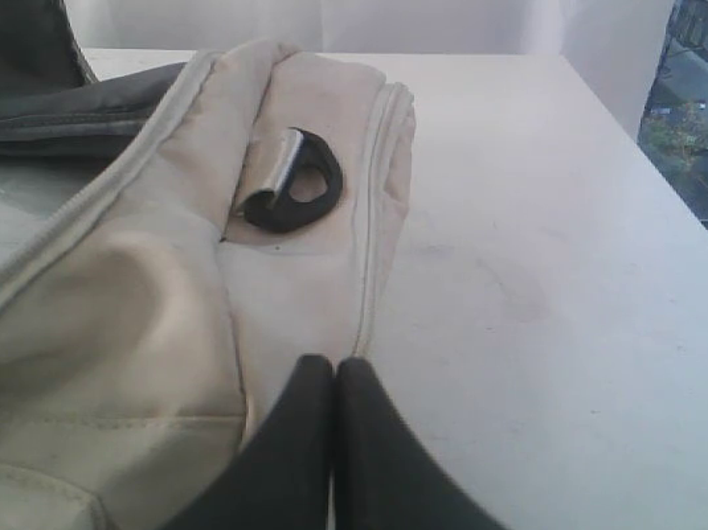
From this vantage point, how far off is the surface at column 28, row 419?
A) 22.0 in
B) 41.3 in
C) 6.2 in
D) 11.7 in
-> C
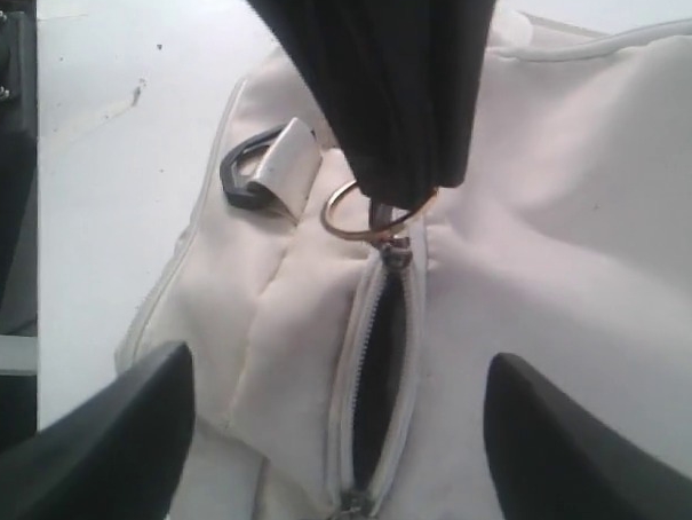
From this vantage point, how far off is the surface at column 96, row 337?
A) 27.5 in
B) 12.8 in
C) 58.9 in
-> B
